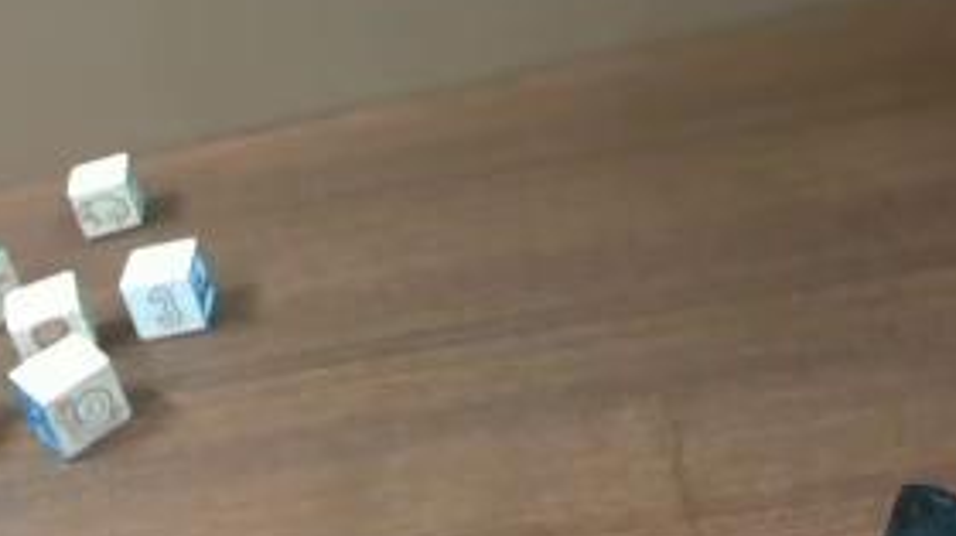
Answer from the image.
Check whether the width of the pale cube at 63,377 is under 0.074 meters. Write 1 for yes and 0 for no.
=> 1
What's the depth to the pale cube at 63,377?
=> 40.7 centimeters
